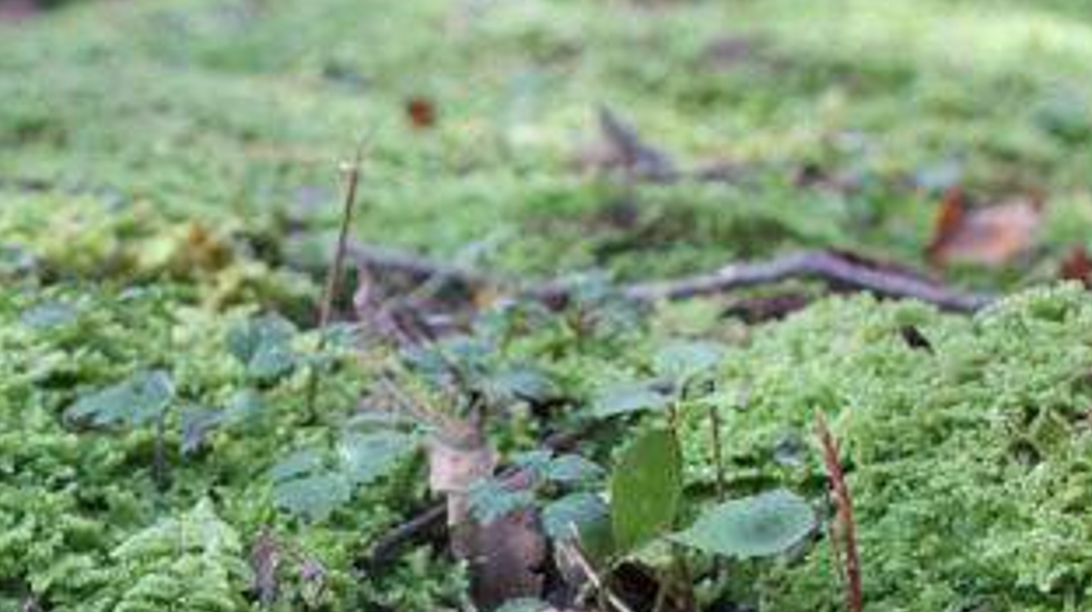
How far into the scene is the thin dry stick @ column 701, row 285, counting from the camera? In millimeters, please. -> 285 millimeters
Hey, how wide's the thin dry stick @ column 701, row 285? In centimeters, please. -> 0.5 centimeters
